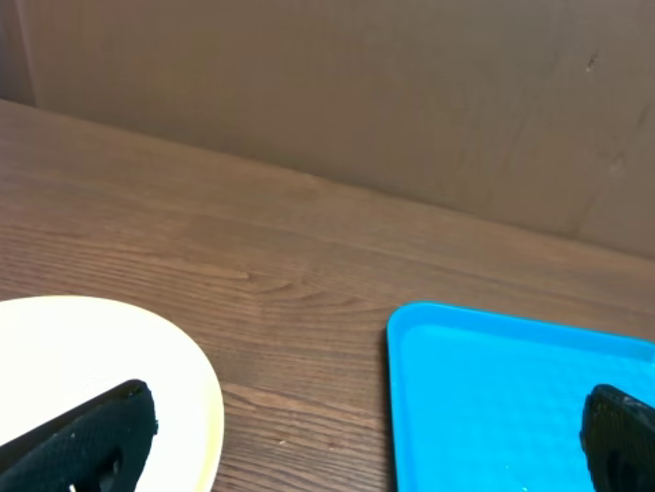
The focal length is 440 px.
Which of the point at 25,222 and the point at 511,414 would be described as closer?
the point at 511,414

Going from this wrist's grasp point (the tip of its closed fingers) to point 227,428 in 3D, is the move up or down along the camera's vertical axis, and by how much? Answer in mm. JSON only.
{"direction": "down", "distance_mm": 73}

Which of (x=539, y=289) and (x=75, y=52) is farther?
(x=75, y=52)

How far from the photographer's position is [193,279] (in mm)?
377

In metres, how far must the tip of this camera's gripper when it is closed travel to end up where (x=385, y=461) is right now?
0.20

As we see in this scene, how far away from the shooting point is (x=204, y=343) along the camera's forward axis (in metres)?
0.32

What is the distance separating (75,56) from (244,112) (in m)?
0.23

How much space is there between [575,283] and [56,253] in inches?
20.79

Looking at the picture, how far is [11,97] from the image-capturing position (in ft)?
2.13

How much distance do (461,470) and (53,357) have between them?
251 millimetres

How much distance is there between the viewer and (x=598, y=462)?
0.09 metres

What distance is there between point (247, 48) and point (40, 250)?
332 mm

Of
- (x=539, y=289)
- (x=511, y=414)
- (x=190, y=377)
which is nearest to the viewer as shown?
(x=190, y=377)

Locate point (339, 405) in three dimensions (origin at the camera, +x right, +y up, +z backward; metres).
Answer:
(0.008, -0.106, -0.295)

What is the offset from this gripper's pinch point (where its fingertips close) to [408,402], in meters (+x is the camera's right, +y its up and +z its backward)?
(0.049, -0.075, -0.210)

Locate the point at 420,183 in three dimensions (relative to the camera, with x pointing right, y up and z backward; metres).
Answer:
(0.130, 0.086, -0.606)

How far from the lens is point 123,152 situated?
55.5 centimetres

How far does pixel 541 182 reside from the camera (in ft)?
1.90

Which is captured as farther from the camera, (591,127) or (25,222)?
(591,127)

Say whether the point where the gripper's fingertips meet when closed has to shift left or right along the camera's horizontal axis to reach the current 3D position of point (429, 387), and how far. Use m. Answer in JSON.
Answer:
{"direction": "right", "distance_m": 0.067}

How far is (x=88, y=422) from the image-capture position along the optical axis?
7.8 centimetres

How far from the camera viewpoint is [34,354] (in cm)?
26.6

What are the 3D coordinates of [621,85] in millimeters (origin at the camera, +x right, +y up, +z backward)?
(355, 194, -501)

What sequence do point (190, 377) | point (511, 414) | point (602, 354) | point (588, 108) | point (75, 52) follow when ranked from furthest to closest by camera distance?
point (75, 52), point (588, 108), point (602, 354), point (511, 414), point (190, 377)

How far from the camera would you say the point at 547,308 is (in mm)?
444

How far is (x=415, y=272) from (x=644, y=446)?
1.267 feet

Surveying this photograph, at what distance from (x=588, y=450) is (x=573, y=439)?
0.26 m
